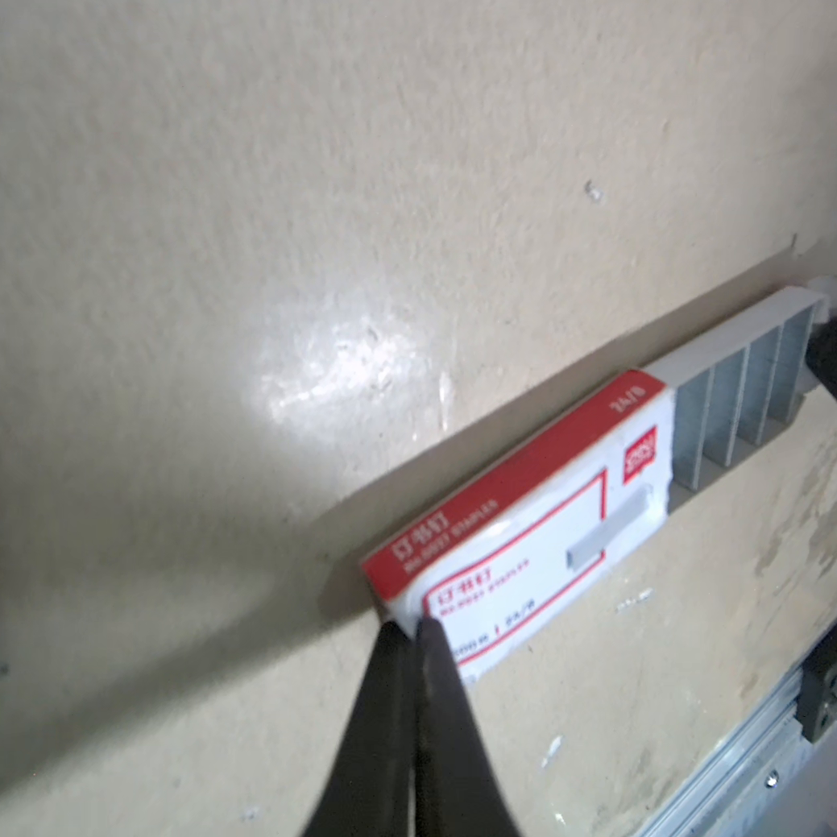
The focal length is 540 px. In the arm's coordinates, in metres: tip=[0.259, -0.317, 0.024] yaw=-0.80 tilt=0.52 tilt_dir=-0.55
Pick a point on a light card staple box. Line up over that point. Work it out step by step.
Light card staple box: pixel (513, 544)
Going straight down, the gripper lands at: (375, 604)
Gap right in the image ~ 0.021 m
Gap up in the image ~ 0.014 m
Image right, in the arm's axes = (cos(yaw), sin(yaw)) = (cos(-0.80), sin(-0.80)) = (0.697, -0.717)
Image up, in the arm's axes = (-sin(yaw), cos(yaw)) = (0.717, 0.697)
Move = gap right * image right + gap up * image up = 0.021 * (0.697, -0.717) + 0.014 * (0.717, 0.697) = (0.025, -0.005) m
Target = tip + move = (0.259, -0.317) + (0.025, -0.005) = (0.284, -0.322) m
Length of the move = sqrt(0.025**2 + (-0.005)**2) = 0.025 m
Lined up already (within 0.02 m)? 0.025 >= 0.02, so no
